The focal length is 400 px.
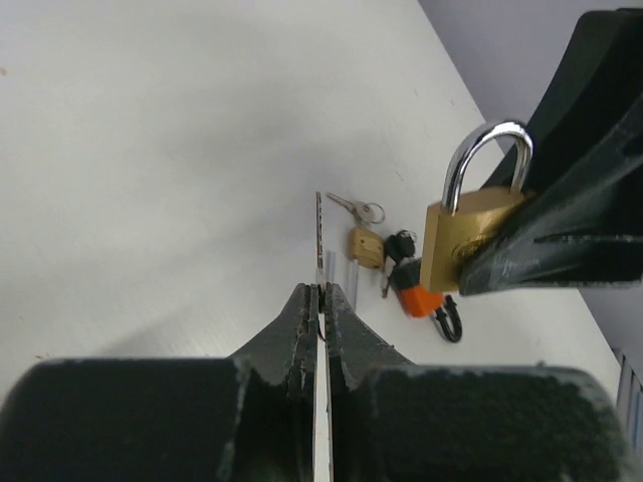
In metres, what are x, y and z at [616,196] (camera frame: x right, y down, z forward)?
(0.114, -0.019, 0.151)

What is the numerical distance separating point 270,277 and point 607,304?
61.2 centimetres

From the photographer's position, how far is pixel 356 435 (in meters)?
0.040

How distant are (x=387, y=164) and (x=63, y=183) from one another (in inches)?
10.77

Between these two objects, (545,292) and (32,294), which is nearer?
(32,294)

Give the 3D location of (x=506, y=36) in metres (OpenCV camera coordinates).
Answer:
(0.271, -0.306, 0.572)

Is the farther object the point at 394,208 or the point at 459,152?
the point at 394,208

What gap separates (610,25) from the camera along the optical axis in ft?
0.501

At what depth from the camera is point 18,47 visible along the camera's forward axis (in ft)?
0.669

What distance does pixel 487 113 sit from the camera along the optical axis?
2.035ft

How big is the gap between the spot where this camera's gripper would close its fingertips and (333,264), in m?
0.142

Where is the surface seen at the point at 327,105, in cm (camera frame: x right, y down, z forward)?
(0.5, -12.5, 35.4)

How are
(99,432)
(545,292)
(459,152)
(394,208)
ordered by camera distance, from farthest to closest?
(545,292), (394,208), (459,152), (99,432)

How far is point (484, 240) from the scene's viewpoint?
0.514 ft

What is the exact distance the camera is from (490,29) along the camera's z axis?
0.581 m

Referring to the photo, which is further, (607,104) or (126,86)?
(126,86)

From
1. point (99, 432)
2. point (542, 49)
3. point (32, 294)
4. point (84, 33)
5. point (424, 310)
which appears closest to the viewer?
point (99, 432)

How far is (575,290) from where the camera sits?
58.9 cm

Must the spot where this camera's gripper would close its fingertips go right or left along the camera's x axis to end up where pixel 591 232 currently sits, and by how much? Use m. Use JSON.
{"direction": "right", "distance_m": 0.108}

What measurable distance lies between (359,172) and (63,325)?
0.251 m

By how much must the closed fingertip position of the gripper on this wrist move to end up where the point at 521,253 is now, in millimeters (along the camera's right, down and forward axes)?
(79, -15, 6)

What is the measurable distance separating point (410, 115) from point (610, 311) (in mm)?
472

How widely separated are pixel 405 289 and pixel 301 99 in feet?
0.594

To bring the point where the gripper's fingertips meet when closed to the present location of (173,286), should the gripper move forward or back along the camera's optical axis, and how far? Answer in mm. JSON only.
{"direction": "forward", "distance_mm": 63}

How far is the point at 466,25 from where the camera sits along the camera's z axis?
23.56 inches

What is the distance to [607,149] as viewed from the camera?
143mm

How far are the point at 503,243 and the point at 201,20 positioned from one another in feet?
0.890
